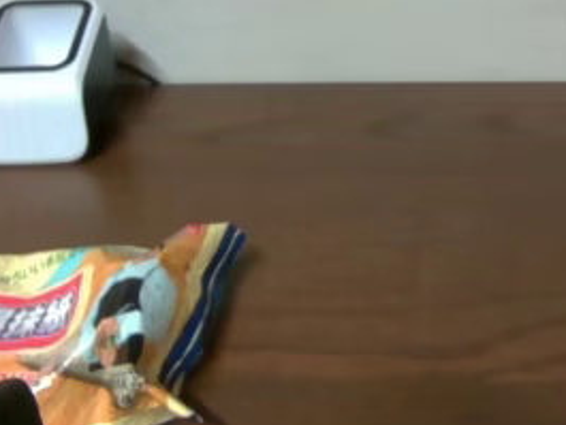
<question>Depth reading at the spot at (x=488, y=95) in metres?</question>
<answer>The z-distance from the camera to the spot at (x=488, y=95) is 0.571 metres.</answer>
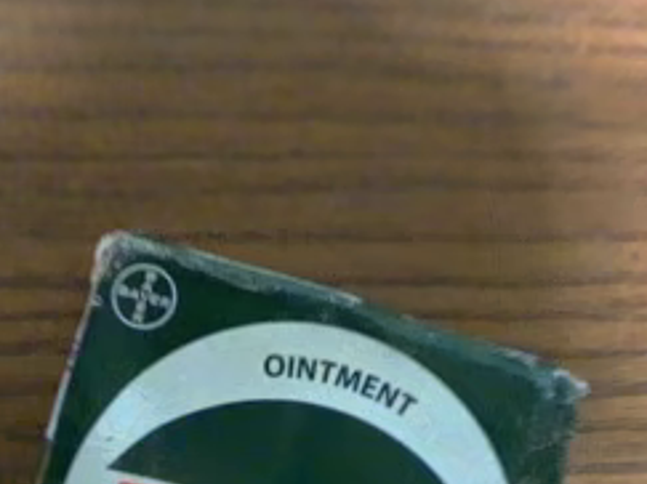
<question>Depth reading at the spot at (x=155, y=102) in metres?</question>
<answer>The z-distance from the camera to the spot at (x=155, y=102) is 0.127 metres.</answer>
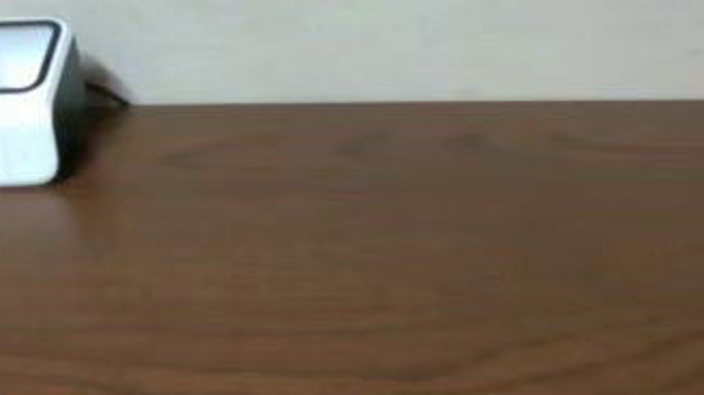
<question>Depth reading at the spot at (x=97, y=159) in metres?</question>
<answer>The z-distance from the camera to the spot at (x=97, y=159) is 0.532 metres.</answer>
